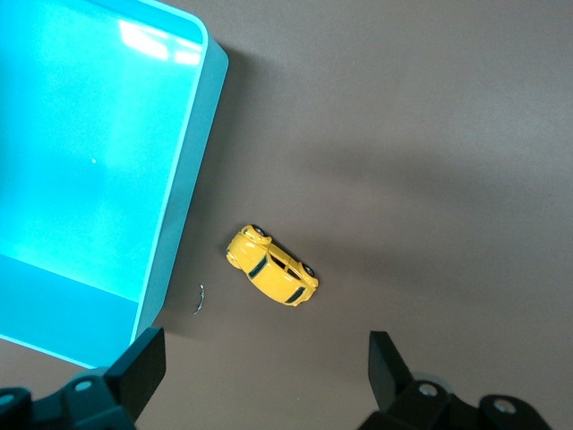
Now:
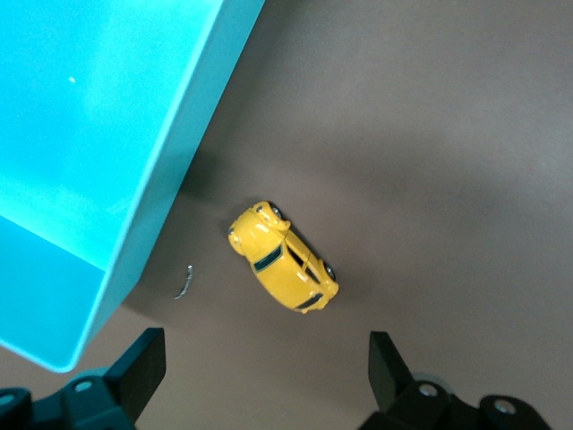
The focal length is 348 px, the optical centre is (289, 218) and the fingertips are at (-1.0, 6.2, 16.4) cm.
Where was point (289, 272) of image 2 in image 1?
[276, 275]
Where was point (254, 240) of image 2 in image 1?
[246, 255]
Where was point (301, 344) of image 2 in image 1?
[299, 333]
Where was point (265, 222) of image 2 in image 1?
[251, 240]
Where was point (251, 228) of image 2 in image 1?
[242, 247]
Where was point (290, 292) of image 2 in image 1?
[279, 290]
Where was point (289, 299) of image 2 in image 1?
[280, 296]
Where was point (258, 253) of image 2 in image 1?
[250, 265]
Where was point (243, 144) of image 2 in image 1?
[226, 185]
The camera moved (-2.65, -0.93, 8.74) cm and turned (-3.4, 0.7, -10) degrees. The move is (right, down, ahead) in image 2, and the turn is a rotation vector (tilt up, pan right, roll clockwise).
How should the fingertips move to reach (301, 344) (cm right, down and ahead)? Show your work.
Match in image 1: (299, 333)
Lens distortion: small
Without the rotation = (299, 333) rotated by (3.4, -0.7, 10) degrees = (277, 310)
Parallax in y = 310 - 344 = -34 px
Pixels from centre = 310 - 218 = 92 px
Depth = (focal length · move down - pixels from centre · move ahead) / parallax = (348 · (-0.93) - 92 · 8.74) / (-34) = (-323.64 - 804.08) / (-34) = -1127.72 / (-34) = 33.2 cm
Right of the camera = (x - centre x) · depth / focal length = (301 - 289) · 33.2 / 348 = 1.1 cm
Down from the camera = (y - centre y) · depth / focal length = (344 - 218) · 33.2 / 348 = 12.0 cm
Offset = (right, down, depth) - fingertips = (1.1, 12.0, 33.2) - (-1.0, 6.2, 16.4) = (2.1, 5.8, 16.8) cm
Between the fingers? no
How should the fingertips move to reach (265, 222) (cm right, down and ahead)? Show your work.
Match in image 1: (251, 240)
Lens distortion: small
Without the rotation = (251, 240) rotated by (3.4, -0.7, 10) degrees = (245, 212)
Parallax in x = 245 - 265 = -20 px
Pixels from centre = 245 - 289 = -44 px
Depth = (focal length · move right - pixels from centre · move ahead) / parallax = (348 · (-2.65) - (-44) · 8.74) / (-20) = (-922.2 - (-384.56)) / (-20) = -537.64 / (-20) = 26.9 cm
Right of the camera = (x - centre x) · depth / focal length = (265 - 289) · 26.9 / 348 = -1.9 cm
Down from the camera = (y - centre y) · depth / focal length = (222 - 218) · 26.9 / 348 = 0.3 cm
Offset = (right, down, depth) - fingertips = (-1.9, 0.3, 26.9) - (-1.0, 6.2, 16.4) = (-0.9, -5.9, 10.5) cm
Between the fingers? no
